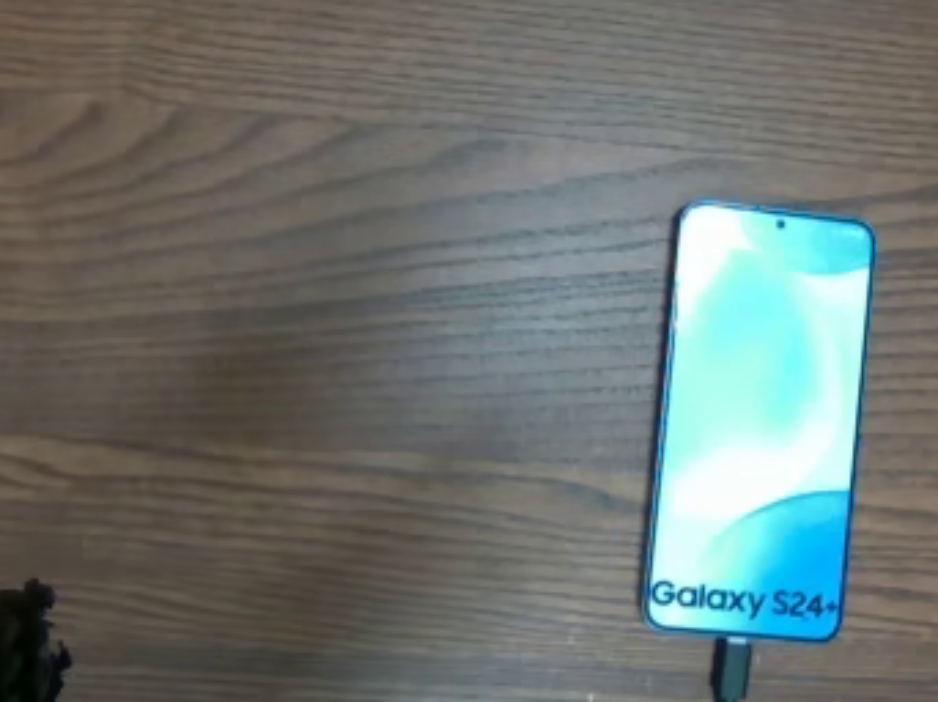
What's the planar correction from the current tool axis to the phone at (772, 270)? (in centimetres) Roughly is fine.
11cm right, 5cm down.
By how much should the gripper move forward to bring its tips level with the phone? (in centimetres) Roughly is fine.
23cm.
